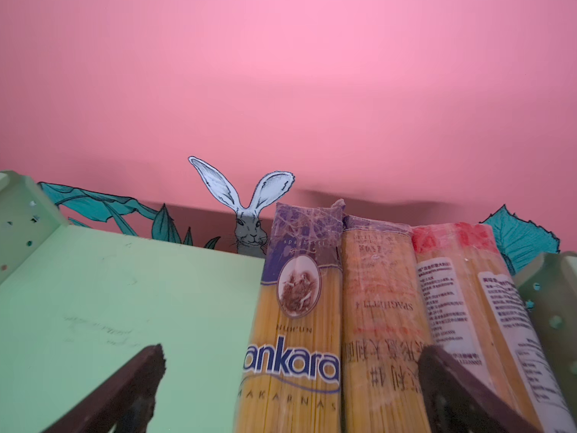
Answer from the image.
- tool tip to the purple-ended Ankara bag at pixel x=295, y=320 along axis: 0.085 m.
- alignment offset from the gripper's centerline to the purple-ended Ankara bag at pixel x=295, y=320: Right: 0.006 m, down: 0.077 m.
